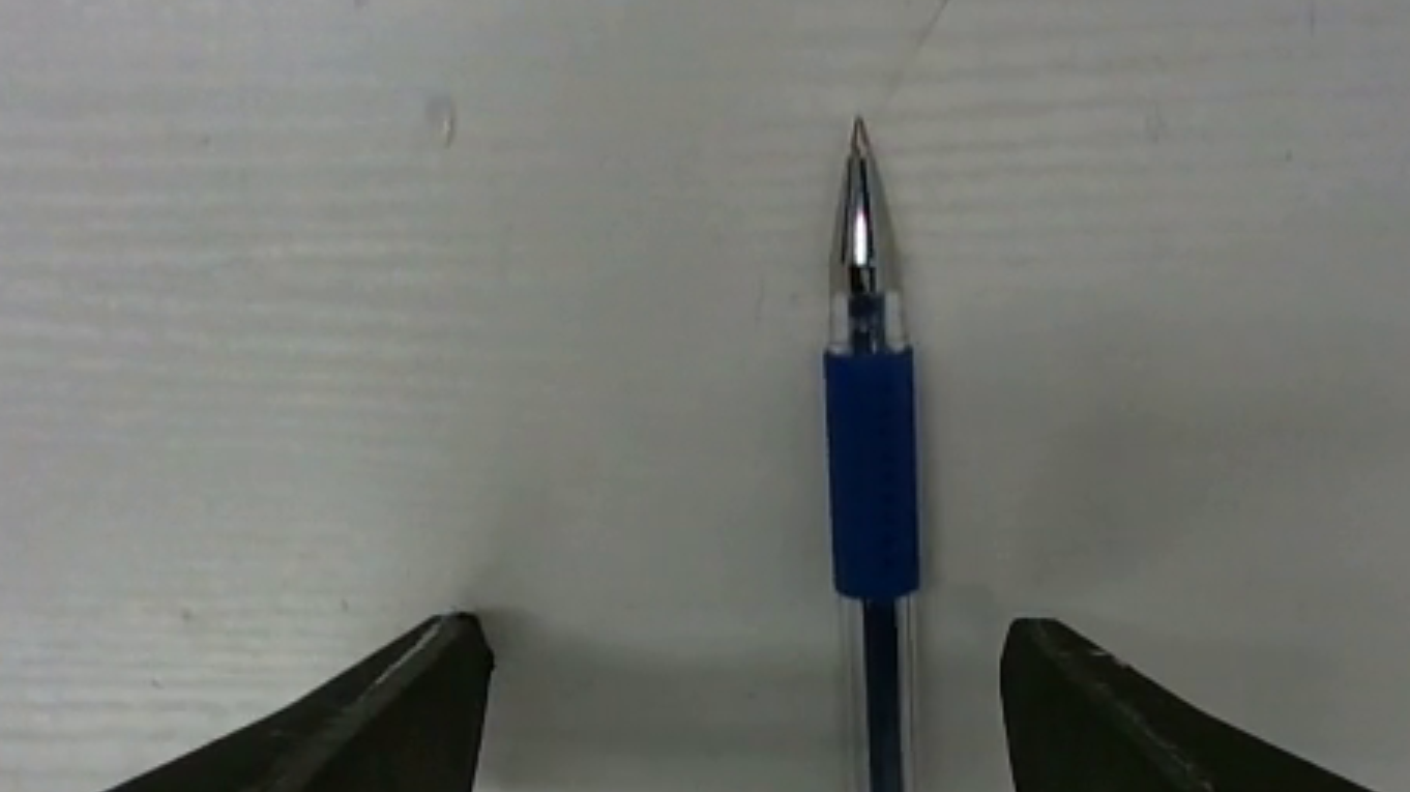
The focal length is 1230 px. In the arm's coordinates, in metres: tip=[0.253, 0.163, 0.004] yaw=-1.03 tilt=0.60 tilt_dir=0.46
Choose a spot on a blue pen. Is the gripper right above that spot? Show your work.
Blue pen: pixel (868, 361)
Going straight down, the gripper lands at: (736, 634)
Error right in the picture ≈ 0.015 m
Error up in the picture ≈ 0.034 m
Picture right, in the arm's axes = (cos(yaw), sin(yaw)) = (cos(-1.03), sin(-1.03)) = (0.515, -0.857)
Picture up, in the arm's axes = (-sin(yaw), cos(yaw)) = (0.857, 0.515)
Move = error right * picture right + error up * picture up = 0.015 * (0.515, -0.857) + 0.034 * (0.857, 0.515) = (0.037, 0.005) m
Goal = tip + move = (0.253, 0.163) + (0.037, 0.005) = (0.290, 0.168) m
Length of the move = sqrt(0.037^2 + 0.005^2) = 0.037 m
Lined up (within 0.02 m)? 0.037 >= 0.02, so no
